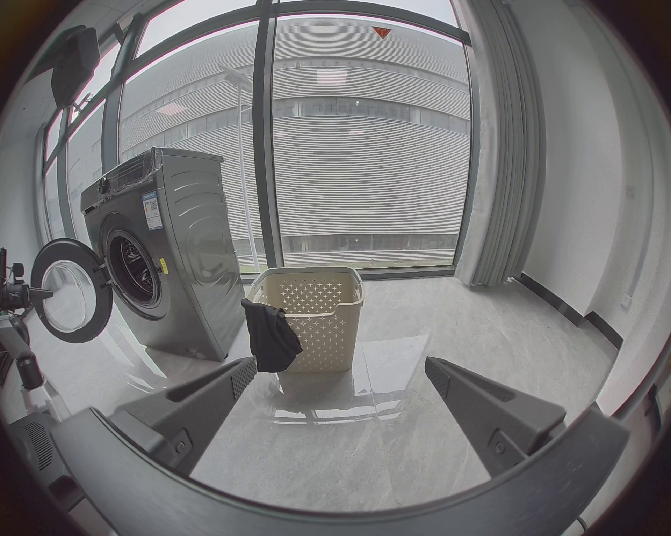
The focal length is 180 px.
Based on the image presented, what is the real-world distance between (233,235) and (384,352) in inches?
47.06

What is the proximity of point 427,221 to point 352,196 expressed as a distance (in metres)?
0.609

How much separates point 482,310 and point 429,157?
1.087 metres

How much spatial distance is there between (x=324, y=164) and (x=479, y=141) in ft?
3.733

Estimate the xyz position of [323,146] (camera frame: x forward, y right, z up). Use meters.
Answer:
(1.003, -0.075, 0.760)

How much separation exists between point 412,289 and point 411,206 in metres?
0.593

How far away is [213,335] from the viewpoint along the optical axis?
616 mm

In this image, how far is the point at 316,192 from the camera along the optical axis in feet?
3.708

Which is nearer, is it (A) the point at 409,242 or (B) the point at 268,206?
(B) the point at 268,206

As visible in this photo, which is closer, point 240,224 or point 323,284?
point 323,284

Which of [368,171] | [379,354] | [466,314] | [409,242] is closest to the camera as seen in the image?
[379,354]

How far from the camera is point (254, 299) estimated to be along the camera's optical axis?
586 millimetres

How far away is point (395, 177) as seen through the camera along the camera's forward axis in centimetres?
111.6

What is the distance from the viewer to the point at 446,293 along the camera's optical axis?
3.764 feet

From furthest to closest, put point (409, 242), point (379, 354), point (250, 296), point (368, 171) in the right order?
point (409, 242)
point (368, 171)
point (379, 354)
point (250, 296)

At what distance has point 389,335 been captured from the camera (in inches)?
33.06

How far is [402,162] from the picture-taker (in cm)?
107.3

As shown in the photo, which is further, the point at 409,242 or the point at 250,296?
the point at 409,242

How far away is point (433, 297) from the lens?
111.9cm

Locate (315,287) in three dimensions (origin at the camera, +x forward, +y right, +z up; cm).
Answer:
(75.7, -8.5, -8.3)

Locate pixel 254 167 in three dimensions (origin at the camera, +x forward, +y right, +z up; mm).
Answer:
(974, -502, 619)

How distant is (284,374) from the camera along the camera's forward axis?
0.648 m

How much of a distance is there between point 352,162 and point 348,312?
0.971m
